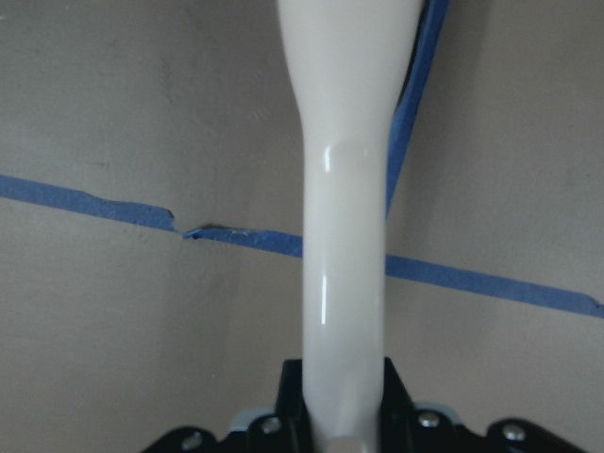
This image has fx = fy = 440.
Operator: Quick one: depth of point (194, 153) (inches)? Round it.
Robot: 7 in.
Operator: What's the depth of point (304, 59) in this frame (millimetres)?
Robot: 126 mm.
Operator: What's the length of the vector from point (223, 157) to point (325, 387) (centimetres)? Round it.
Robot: 10 cm.
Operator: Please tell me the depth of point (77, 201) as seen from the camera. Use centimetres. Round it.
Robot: 18 cm.
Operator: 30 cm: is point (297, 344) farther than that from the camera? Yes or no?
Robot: No.
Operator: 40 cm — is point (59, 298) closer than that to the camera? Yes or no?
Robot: Yes.
